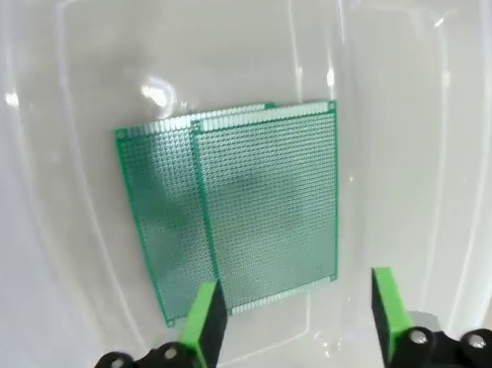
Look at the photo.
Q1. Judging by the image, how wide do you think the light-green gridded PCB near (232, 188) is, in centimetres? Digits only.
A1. 11.6

